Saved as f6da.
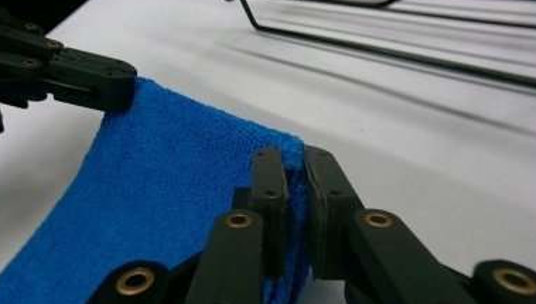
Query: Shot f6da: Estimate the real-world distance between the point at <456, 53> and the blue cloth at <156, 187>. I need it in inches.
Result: roughly 7.0 inches
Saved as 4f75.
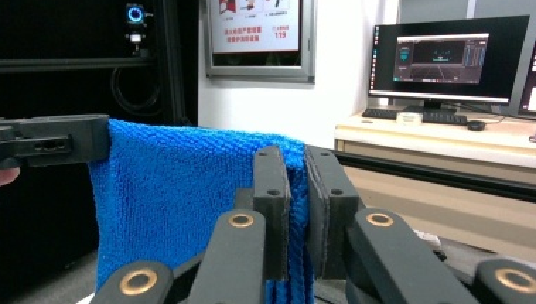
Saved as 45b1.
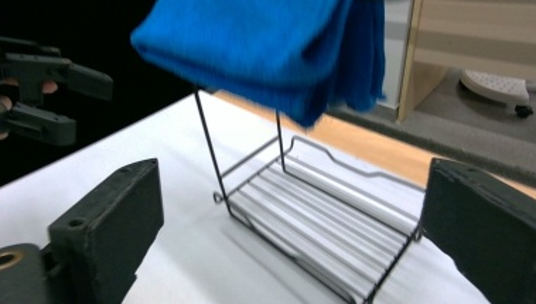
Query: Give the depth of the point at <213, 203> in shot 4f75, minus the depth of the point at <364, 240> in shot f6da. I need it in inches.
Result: 3.2 inches
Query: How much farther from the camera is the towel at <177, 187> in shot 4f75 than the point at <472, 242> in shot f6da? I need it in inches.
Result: 1.4 inches
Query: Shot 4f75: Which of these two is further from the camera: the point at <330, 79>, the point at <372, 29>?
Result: the point at <372, 29>
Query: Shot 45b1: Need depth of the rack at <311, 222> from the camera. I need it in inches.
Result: roughly 14.7 inches
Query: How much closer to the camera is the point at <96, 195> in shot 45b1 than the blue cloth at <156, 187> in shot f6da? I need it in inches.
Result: 3.4 inches
